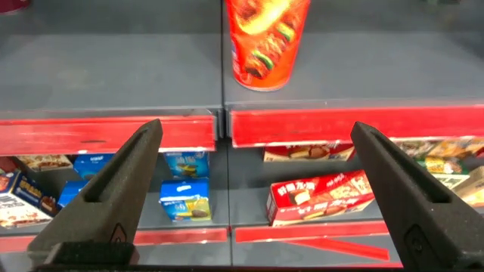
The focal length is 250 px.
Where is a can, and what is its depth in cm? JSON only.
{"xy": [266, 21], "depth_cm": 21.5}
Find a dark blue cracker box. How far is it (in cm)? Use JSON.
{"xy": [184, 193], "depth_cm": 49.5}
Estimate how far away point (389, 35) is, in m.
0.342
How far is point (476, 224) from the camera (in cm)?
6.8
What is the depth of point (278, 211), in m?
0.511
